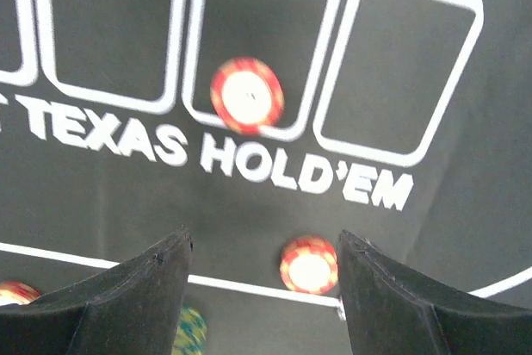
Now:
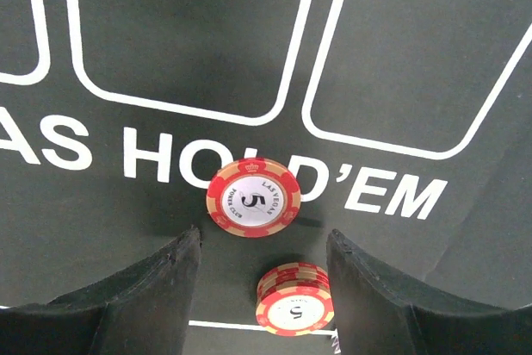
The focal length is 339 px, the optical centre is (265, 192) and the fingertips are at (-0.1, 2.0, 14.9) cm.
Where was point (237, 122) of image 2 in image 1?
[273, 135]
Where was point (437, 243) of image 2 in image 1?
[412, 230]
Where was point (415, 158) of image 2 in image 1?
[389, 163]
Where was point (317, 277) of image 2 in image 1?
[324, 247]
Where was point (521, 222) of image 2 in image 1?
[470, 214]
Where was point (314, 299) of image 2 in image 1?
[323, 263]
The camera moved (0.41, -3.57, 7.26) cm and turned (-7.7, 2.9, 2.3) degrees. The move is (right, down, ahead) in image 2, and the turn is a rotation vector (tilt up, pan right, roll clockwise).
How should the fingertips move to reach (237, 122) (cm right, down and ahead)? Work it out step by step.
Same point in image 1: (273, 135)
Lens distortion: small
Without the rotation = (273, 135) rotated by (7.7, -2.9, -2.3) degrees = (252, 87)
Parallax in y = 87 - 122 = -35 px
Pixels from centre = 87 - 192 = -105 px
Depth = (focal length * move down - pixels from centre * move ahead) / parallax = (339 * (-3.57) - (-105) * 7.26) / (-35) = (-1210.23 - (-762.3)) / (-35) = -447.93 / (-35) = 12.8 cm
Right of the camera = (x - centre x) * depth / focal length = (237 - 265) * 12.8 / 339 = -1.1 cm
Down from the camera = (y - centre y) * depth / focal length = (122 - 192) * 12.8 / 339 = -2.6 cm
From the fingertips = (right, down, depth) - fingertips = (-1.1, -2.6, 12.8) - (-0.1, 2.0, 14.9) = (-1.0, -4.6, -2.1) cm
Would closing now pinch that exact spot? no
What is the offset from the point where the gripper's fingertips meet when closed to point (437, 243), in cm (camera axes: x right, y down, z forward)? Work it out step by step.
Same point in image 1: (412, 230)
Lens distortion: small
Without the rotation = (412, 230) rotated by (7.7, -2.9, -2.3) degrees = (392, 179)
Parallax in y = 179 - 243 = -64 px
Pixels from centre = 179 - 192 = -13 px
Depth = (focal length * move down - pixels from centre * move ahead) / parallax = (339 * (-3.57) - (-13) * 7.26) / (-64) = (-1210.23 - (-94.38)) / (-64) = -1115.85 / (-64) = 17.4 cm
Right of the camera = (x - centre x) * depth / focal length = (437 - 265) * 17.4 / 339 = 8.8 cm
Down from the camera = (y - centre y) * depth / focal length = (243 - 192) * 17.4 / 339 = 2.6 cm
From the fingertips = (right, down, depth) - fingertips = (8.8, 2.6, 17.4) - (-0.1, 2.0, 14.9) = (8.9, 0.6, 2.5) cm
Would closing now pinch that exact spot? no
